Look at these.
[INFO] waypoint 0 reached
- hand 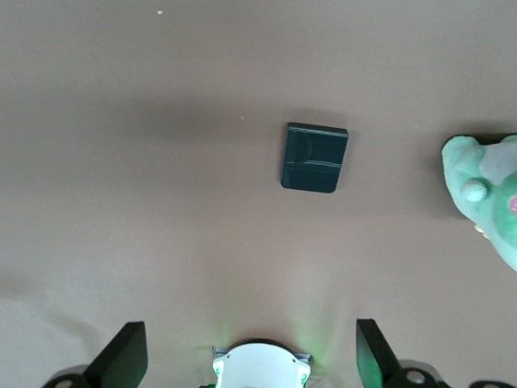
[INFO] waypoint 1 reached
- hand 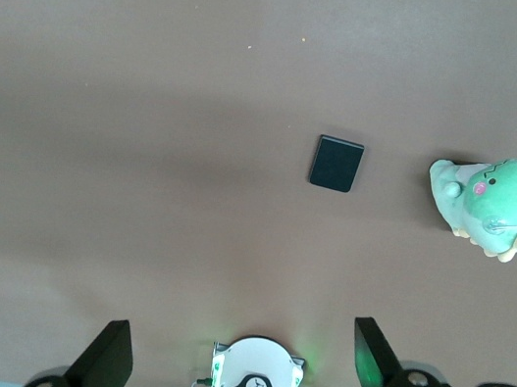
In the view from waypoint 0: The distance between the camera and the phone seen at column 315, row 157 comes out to 43.1 cm.
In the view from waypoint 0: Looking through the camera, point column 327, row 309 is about 59.5 cm away.
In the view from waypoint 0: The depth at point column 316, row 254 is 52.9 cm.
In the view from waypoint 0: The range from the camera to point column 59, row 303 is 64.8 cm.
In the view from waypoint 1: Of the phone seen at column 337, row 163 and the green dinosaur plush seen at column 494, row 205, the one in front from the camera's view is the green dinosaur plush.
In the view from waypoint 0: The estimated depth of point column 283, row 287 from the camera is 57.6 cm.
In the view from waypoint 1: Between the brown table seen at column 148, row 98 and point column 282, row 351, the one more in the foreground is the brown table seen at column 148, row 98.
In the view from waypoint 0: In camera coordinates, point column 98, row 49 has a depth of 39.4 cm.
